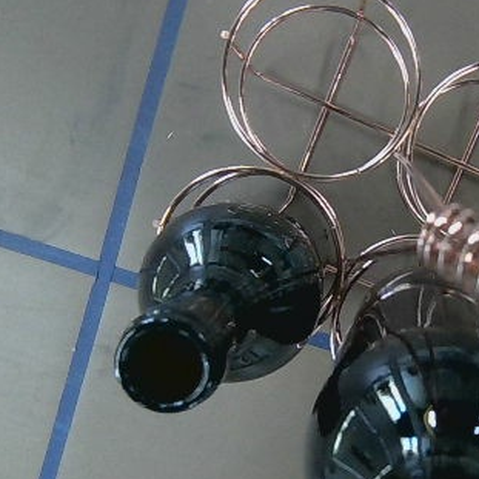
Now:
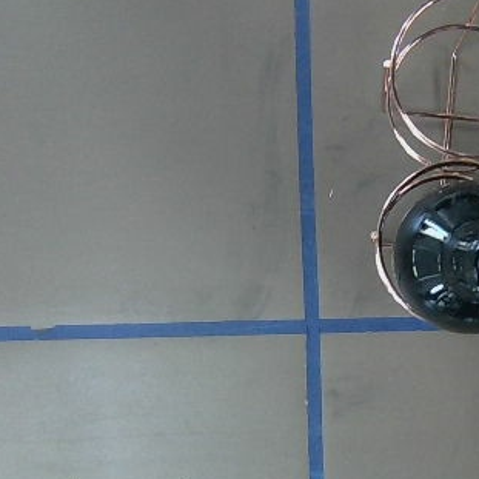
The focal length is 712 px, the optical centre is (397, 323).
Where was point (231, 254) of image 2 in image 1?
[37, 162]
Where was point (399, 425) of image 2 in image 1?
hidden
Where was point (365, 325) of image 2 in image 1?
hidden
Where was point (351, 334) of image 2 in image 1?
hidden
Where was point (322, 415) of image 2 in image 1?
[87, 367]
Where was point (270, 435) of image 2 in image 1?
[23, 369]
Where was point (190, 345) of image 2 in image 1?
out of view
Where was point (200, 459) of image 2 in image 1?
out of view
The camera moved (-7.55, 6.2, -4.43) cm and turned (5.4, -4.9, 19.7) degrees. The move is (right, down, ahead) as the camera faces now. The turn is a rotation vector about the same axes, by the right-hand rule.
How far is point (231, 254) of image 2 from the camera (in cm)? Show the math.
Same point in image 1: (37, 162)
Lens distortion: small
Corrected for the turn = (37, 162) rotated by (-5.4, 4.9, -19.7) degrees = (92, 349)
Shift in x = 92 - 231 = -139 px
Pixels from centre = 92 - 397 = -305 px
Depth = (focal length * move right - pixels from centre * move ahead) / shift = (712 * (-7.55) - (-305) * (-4.43)) / (-139) = (-5375.6 - 1351.15) / (-139) = -6726.75 / (-139) = 48.4 cm
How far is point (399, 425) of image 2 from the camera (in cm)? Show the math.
Same point in image 1: hidden, so can't triangulate
Depth ≈ 49.4 cm
